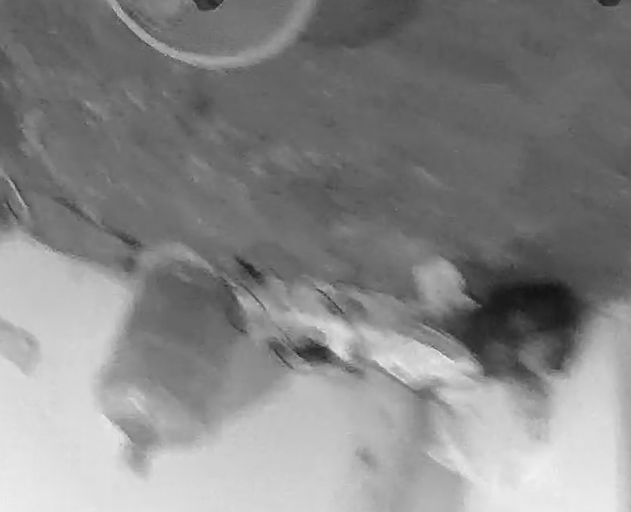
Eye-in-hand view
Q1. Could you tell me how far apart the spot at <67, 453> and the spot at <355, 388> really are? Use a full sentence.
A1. The segment joining the spot at <67, 453> and the spot at <355, 388> has a length of 0.72 metres.

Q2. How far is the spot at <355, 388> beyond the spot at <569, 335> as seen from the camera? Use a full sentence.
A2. The depth offset of the spot at <355, 388> relative to the spot at <569, 335> is 0.34 metres.

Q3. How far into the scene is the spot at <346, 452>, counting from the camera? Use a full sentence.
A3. From the viewpoint of this photo, the spot at <346, 452> is 1.42 metres away.

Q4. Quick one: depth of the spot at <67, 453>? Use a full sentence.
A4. As far as I can tell, the spot at <67, 453> is 1.23 metres from the camera.

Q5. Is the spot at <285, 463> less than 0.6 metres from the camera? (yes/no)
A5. No.

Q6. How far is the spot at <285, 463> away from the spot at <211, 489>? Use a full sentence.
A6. In the real scene, the spot at <285, 463> and the spot at <211, 489> are separated by 0.19 metres, point to point.

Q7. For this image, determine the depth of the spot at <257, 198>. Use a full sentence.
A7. The spot at <257, 198> is at a depth of 1.13 metres.

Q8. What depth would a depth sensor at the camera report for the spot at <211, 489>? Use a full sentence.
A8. In this image, the depth of the spot at <211, 489> is roughly 1.29 metres.

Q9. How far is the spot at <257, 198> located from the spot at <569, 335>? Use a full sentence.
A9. A string stretched from the spot at <257, 198> to the spot at <569, 335> would measure 0.68 metres.

